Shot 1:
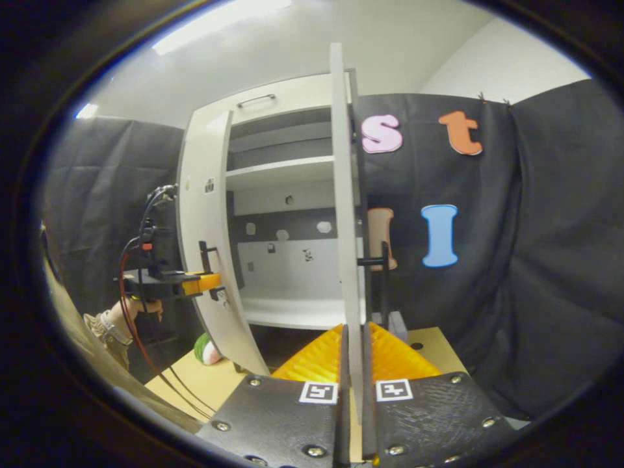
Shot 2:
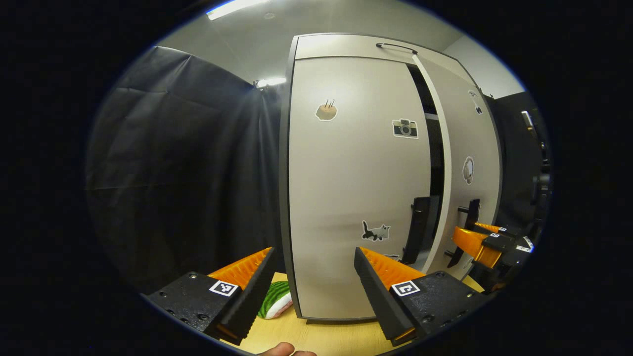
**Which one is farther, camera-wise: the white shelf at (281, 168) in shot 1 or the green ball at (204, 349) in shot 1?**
The green ball, I'd say.

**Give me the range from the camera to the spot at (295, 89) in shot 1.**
Maybe 44.4 cm.

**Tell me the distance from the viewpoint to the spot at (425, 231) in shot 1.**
I'd estimate 80.6 cm.

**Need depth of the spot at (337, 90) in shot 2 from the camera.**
I'd estimate 24.1 cm.

